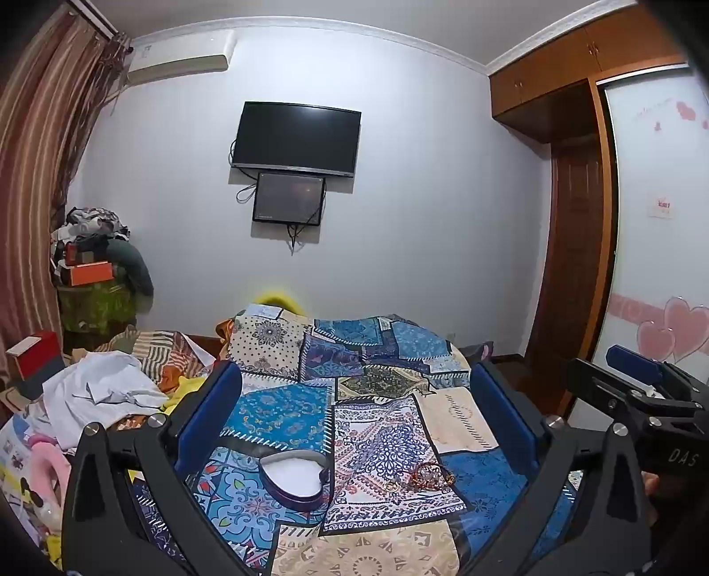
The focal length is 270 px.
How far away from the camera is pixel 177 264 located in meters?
1.461

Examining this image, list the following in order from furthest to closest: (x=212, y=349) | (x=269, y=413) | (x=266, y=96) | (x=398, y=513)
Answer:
(x=266, y=96)
(x=212, y=349)
(x=269, y=413)
(x=398, y=513)

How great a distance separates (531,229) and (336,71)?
6.387 feet

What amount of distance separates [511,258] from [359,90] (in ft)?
5.573

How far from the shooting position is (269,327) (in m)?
0.807

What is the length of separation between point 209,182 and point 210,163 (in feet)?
0.408

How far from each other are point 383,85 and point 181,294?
6.353ft

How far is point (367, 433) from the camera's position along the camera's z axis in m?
0.435

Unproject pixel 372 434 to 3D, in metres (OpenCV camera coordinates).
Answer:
(0.028, 0.261, 0.425)

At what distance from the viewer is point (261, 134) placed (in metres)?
1.358

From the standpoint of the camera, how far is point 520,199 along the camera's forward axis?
1.853 metres

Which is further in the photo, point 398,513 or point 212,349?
point 212,349

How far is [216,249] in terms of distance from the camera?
1.502 m

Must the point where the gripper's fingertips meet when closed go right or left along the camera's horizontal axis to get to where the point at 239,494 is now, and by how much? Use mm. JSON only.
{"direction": "left", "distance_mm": 159}

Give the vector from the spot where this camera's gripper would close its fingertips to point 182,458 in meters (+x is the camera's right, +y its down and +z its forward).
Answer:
(-0.053, 0.019, -0.072)

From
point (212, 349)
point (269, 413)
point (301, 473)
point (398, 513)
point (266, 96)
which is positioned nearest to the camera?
point (398, 513)

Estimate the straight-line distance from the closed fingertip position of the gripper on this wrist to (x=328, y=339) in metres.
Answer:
0.814

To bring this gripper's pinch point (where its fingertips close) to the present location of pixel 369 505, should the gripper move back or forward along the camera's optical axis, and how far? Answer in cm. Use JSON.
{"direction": "forward", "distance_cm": 11.8}

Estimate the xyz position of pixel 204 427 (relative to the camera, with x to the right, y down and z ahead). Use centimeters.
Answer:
(-5.3, 5.0, 7.6)

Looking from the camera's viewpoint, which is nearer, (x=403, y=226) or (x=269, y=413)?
(x=269, y=413)

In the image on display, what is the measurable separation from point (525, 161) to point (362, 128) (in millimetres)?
1429

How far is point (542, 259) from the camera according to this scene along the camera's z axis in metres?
1.945

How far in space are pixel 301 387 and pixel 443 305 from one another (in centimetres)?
148.4

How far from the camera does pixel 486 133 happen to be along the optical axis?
5.560 feet

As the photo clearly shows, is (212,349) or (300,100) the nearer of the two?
(212,349)

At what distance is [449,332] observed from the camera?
1.941 metres

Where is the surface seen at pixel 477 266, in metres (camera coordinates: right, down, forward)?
(0.905, -0.144, 1.876)
